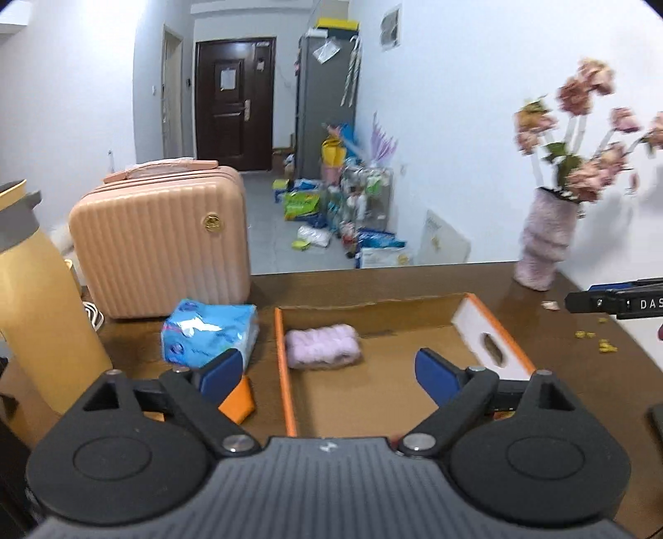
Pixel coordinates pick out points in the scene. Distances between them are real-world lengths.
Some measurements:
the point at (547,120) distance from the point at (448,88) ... 1.2 metres
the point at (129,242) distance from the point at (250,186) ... 3.6 metres
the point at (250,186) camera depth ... 3.8 metres
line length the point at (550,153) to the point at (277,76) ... 4.4 metres
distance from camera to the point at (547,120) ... 0.3 metres
